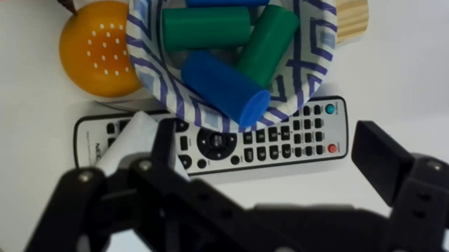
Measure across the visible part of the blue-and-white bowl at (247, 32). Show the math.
True size ≈ 13.9 cm
Edges: (126, 32), (336, 32)
Apparent size = 336 − 126 = 210 px
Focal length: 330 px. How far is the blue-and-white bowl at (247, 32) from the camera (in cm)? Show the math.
Distance from the camera = focal length × true size ÷ apparent size = 330 × 13.9 ÷ 210 = 21.8 cm
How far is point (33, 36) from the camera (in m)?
0.24
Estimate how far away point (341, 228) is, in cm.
8.8
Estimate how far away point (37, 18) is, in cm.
24.1
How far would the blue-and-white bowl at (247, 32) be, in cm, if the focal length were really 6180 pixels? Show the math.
Distance from the camera = focal length × true size ÷ apparent size = 6180 × 13.9 ÷ 210 = 409.1 cm
